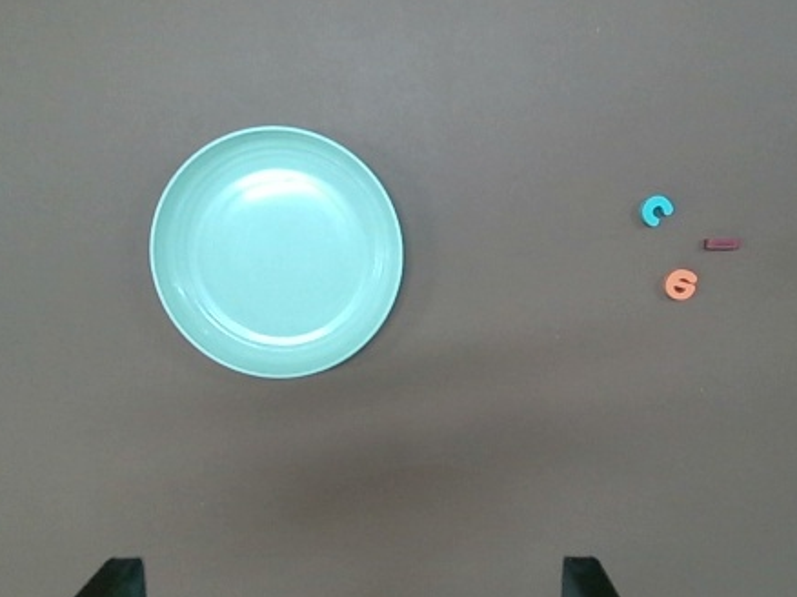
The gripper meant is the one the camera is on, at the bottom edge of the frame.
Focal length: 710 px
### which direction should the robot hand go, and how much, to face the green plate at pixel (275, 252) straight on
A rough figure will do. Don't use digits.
left ninety-one millimetres; up seventy millimetres

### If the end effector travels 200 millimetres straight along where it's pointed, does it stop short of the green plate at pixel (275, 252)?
yep

